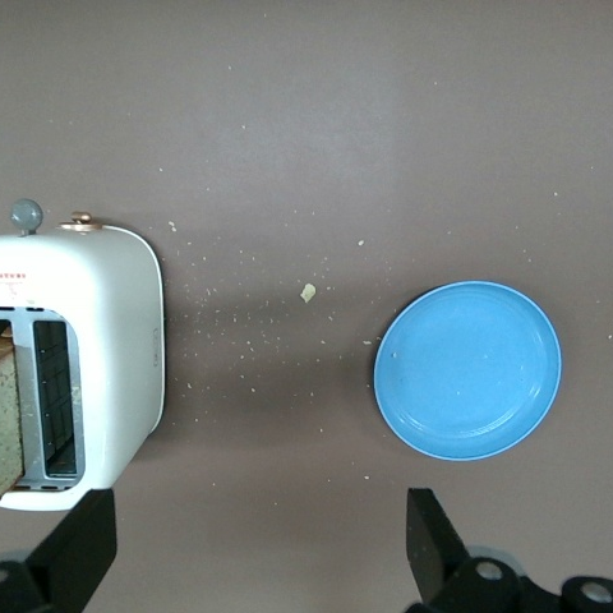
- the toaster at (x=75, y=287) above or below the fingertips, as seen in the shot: above
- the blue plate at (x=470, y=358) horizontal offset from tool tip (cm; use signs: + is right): +20
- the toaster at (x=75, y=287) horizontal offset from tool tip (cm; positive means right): -15
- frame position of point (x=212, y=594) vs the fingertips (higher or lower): lower
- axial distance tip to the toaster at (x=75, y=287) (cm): 20
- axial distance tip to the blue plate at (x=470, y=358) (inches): 15
